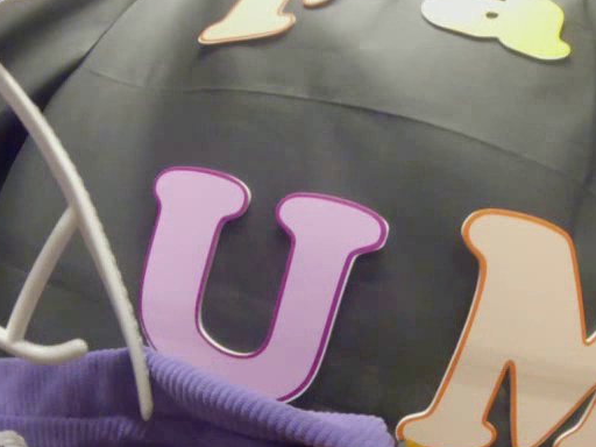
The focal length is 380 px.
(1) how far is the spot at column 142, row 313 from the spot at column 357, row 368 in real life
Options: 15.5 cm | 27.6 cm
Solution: 27.6 cm
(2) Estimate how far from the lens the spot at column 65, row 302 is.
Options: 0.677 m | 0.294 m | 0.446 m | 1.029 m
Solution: 0.446 m
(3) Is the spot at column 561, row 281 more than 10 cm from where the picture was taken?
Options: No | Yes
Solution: Yes
